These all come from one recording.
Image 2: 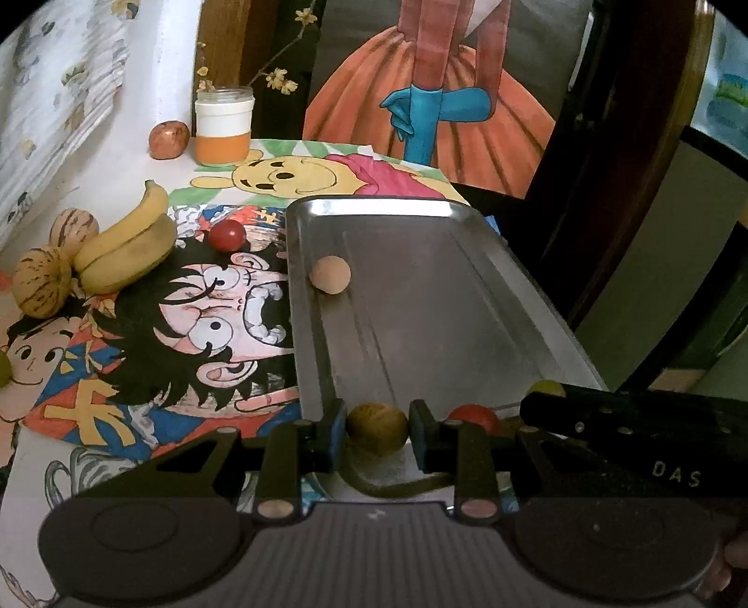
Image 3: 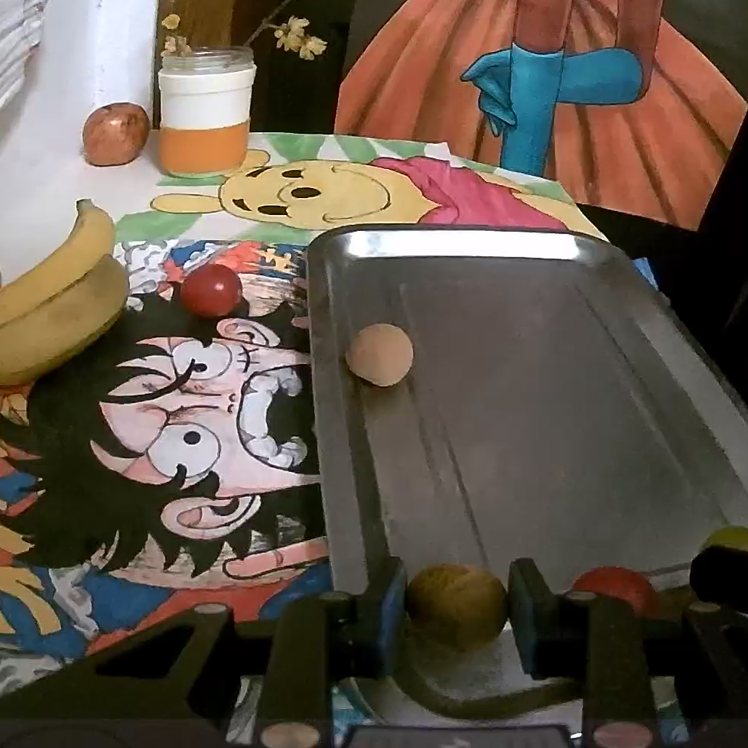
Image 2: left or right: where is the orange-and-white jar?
Left
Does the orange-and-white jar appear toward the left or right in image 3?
Left
